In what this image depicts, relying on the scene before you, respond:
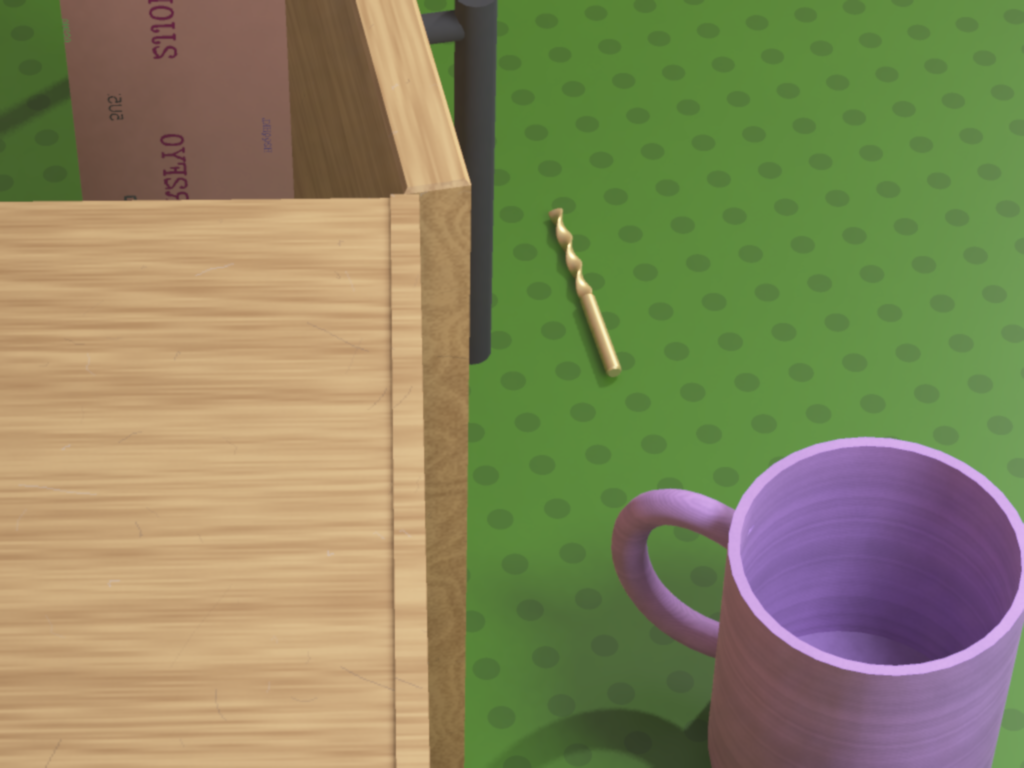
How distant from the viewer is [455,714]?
31.35 inches

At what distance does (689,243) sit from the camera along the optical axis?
3.372 ft

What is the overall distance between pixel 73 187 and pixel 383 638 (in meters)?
0.486

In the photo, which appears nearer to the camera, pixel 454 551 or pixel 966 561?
pixel 454 551

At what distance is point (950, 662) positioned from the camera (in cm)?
81.2

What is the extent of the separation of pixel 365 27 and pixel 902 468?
0.242 m

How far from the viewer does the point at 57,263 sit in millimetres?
642

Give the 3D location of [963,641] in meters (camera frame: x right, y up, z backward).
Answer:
(0.125, -0.072, -0.895)

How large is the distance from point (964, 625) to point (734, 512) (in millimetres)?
81

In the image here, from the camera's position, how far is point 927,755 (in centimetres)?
83.9

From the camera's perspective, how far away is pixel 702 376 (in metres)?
0.990

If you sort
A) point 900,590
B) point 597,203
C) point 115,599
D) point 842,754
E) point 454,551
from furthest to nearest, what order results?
point 597,203 → point 900,590 → point 842,754 → point 454,551 → point 115,599

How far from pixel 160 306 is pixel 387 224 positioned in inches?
1.97

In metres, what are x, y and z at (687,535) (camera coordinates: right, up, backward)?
(0.052, -0.045, -0.948)

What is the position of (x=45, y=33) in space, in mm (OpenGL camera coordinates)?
(-158, 118, -1088)

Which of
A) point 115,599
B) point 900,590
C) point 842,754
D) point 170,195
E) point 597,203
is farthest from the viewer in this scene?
point 597,203

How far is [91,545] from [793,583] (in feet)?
1.122

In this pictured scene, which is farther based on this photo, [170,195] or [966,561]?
[170,195]

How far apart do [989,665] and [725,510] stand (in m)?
0.083

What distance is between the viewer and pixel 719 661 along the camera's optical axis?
2.833 feet

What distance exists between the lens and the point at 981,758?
861 mm

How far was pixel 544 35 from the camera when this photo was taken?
3.583 ft
